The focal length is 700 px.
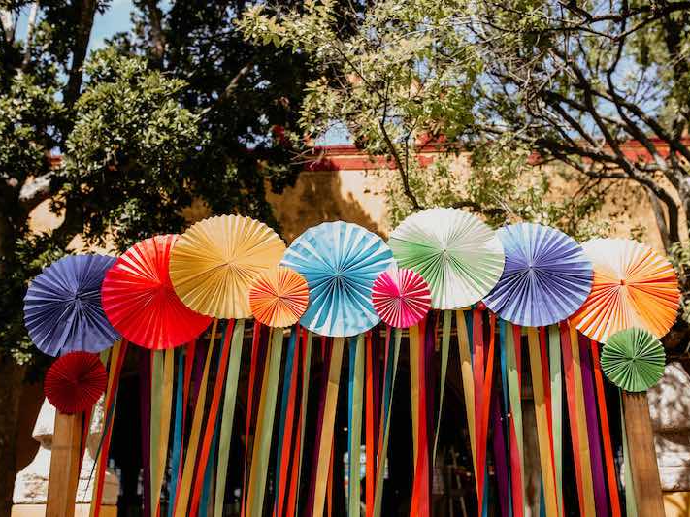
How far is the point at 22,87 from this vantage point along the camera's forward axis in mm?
6467

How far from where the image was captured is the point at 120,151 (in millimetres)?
6395

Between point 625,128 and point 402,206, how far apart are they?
248cm

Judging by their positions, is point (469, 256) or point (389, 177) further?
point (389, 177)

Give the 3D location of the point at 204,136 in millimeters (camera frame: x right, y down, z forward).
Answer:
(-1310, -1138, 6479)

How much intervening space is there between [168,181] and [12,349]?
6.51 ft

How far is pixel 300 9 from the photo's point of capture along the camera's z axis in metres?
7.22

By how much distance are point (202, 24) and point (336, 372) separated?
5361 millimetres

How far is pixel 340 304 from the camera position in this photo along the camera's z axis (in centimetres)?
332

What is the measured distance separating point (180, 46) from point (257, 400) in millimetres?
4998

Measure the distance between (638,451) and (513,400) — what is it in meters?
0.57

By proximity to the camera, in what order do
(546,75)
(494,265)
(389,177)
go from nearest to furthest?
(494,265) → (546,75) → (389,177)

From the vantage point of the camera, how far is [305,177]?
9.24m

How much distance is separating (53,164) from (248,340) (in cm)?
464

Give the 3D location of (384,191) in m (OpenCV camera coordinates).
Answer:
(0.43, -0.72, 7.52)

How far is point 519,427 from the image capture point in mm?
3231

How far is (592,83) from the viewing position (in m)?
7.30

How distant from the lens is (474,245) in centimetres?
328

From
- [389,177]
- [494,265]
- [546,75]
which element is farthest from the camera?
[389,177]

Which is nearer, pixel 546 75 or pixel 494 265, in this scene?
pixel 494 265

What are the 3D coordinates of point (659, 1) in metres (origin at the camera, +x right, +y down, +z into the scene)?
(2.45, -2.00, 5.41)

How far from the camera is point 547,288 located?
3.23m
